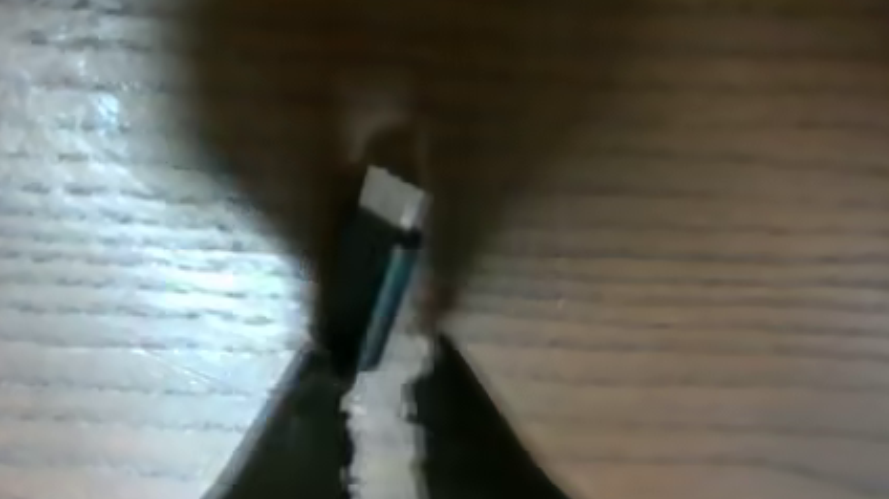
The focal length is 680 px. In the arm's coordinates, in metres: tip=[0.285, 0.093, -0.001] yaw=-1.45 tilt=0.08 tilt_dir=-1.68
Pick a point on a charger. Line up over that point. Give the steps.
Charger: pixel (386, 273)
Spot straight below the gripper: (356, 375)
Offset right in the picture ≈ 0.003 m
Offset up in the picture ≈ 0.019 m
Picture right, in the arm's axes = (cos(yaw), sin(yaw)) = (cos(-1.45), sin(-1.45)) = (0.121, -0.993)
Picture up, in the arm's axes = (-sin(yaw), cos(yaw)) = (0.993, 0.121)
Move = offset right * picture right + offset up * picture up = 0.003 * (0.121, -0.993) + 0.019 * (0.993, 0.121) = (0.019, -0.001) m
Target = tip + move = (0.285, 0.093) + (0.019, -0.001) = (0.304, 0.092) m
Distance to move = sqrt(0.019^2 + (-0.001)^2) = 0.019 m
Lined up to begin with (within 0.02 m)? 0.019 < 0.02, so yes
